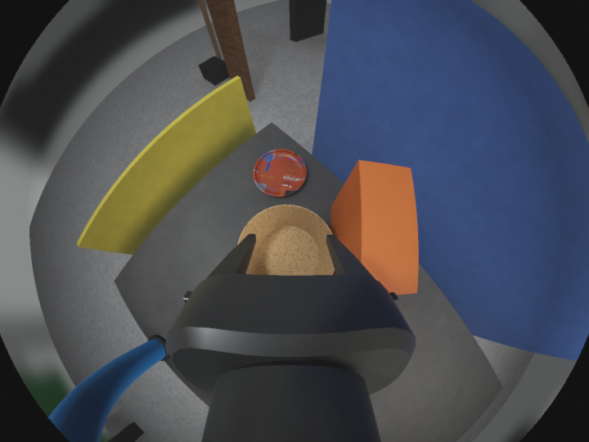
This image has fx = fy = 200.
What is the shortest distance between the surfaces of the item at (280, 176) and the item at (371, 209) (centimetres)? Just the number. 9.7
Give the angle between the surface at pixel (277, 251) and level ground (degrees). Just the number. 0
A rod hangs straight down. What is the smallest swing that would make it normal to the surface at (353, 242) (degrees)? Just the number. 90
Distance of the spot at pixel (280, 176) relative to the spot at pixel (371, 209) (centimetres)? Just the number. 33.9
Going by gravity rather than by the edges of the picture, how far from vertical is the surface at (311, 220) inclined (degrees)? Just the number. 10
